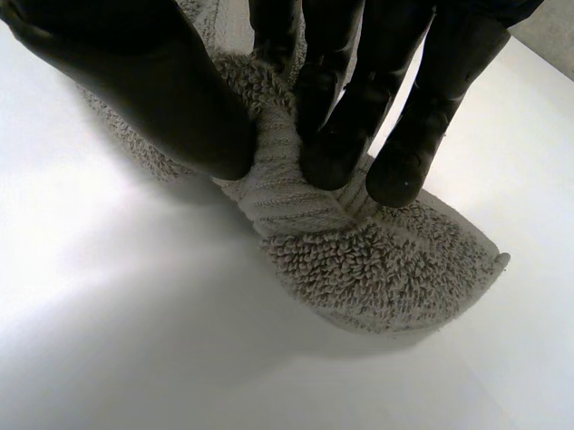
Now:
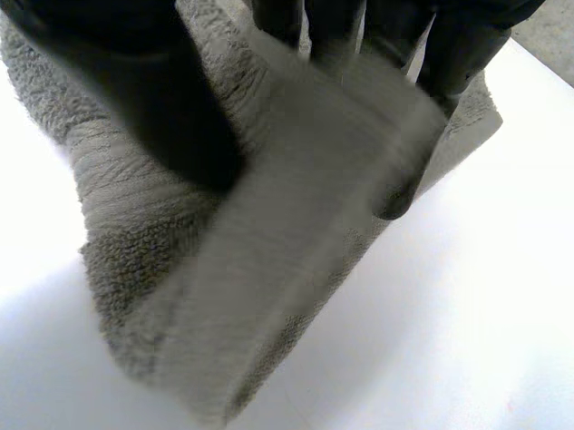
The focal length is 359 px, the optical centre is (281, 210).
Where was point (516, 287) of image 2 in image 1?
out of view
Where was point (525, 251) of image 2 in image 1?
out of view
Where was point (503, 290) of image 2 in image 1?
out of view
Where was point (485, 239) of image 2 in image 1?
out of view
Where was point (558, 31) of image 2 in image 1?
out of view
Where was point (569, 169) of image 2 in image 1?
out of view
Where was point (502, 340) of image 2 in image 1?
out of view
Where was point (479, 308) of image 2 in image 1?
out of view
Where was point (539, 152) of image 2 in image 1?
out of view
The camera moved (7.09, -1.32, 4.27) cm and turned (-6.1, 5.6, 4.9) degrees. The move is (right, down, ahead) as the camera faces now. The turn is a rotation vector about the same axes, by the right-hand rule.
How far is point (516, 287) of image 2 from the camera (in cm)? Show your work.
In image 1: out of view, so can't triangulate
Depth by eye ≈ 25.5 cm
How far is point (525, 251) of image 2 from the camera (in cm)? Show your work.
In image 1: out of view, so can't triangulate
Depth by eye ≈ 27.4 cm
